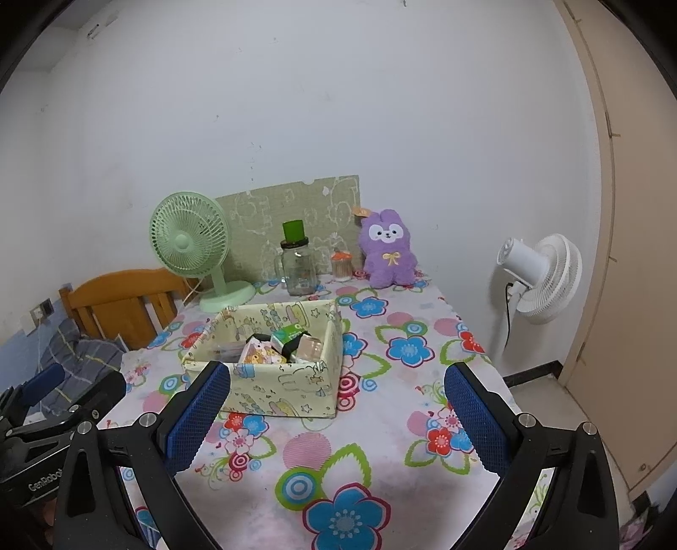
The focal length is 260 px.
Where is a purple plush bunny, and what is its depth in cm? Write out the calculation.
Pixel: (391, 262)
Opposite edges: (365, 254), (409, 244)
Apparent span = sqrt((409 - 365)**2 + (254 - 244)**2) = 45 px
Physical span ~ 11.7 cm
Distance from the camera = focal length * physical span / apparent span = 260 * 11.7 / 45 = 67.6 cm
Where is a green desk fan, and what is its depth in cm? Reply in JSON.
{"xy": [189, 228], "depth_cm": 49.5}
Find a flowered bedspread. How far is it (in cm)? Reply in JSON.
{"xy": [386, 474], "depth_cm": 22.1}
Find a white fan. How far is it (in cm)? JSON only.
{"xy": [546, 272], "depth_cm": 56.1}
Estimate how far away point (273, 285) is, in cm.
74.7
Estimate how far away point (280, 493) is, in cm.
20.8
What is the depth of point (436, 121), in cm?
59.4
